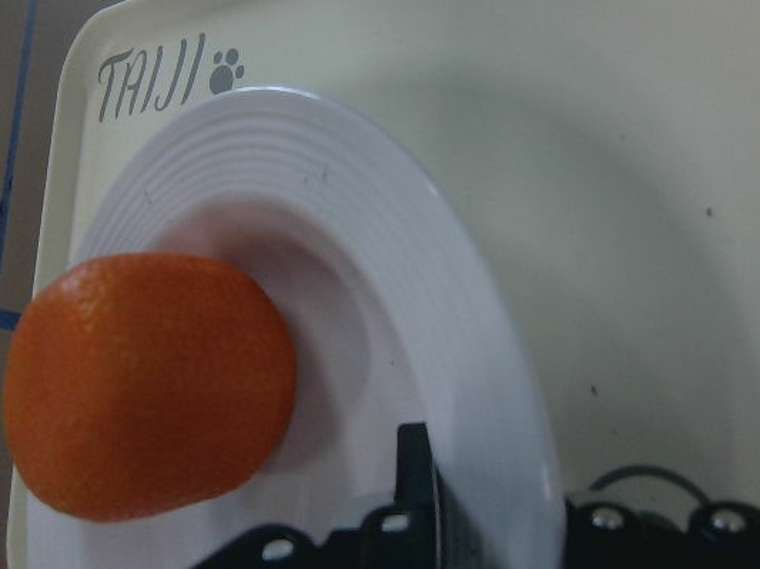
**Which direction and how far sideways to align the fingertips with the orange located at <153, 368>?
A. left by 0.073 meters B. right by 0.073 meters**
A

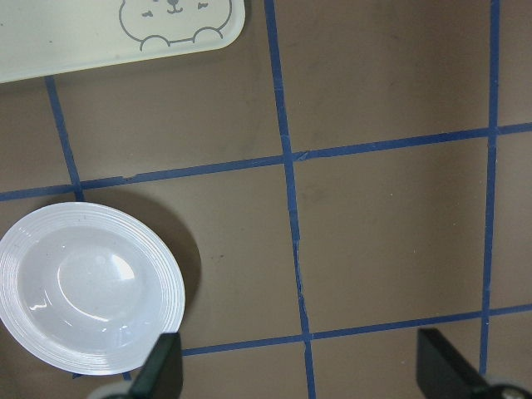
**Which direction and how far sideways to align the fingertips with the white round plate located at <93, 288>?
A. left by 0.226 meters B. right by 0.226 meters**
A

